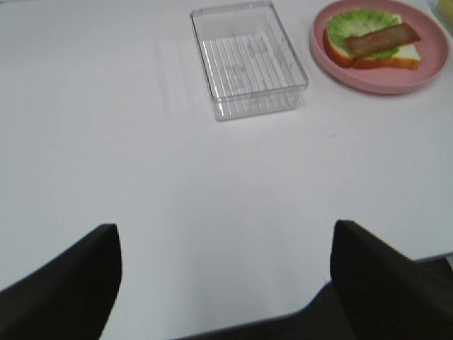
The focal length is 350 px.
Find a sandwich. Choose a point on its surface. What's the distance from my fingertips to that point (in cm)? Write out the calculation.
Where the fingertips would meet: pixel (225, 246), depth: about 12.1 cm
Sandwich: pixel (365, 38), depth: about 54.2 cm
Forward = object depth - fingertip depth = 54.2 - 12.1 = 42.1 cm
Right of the fingertips: about 21.6 cm
Down from the fingertips: about -21.0 cm
Distance = sqrt(forward^2 + right^2 + down^2) = sqrt(42.1^2 + 21.6^2 + (-21.0)^2) = 51.8 cm
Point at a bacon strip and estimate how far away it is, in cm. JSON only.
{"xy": [387, 38], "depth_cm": 54.1}
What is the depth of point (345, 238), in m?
0.109
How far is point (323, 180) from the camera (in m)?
0.435
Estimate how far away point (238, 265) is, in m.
0.372
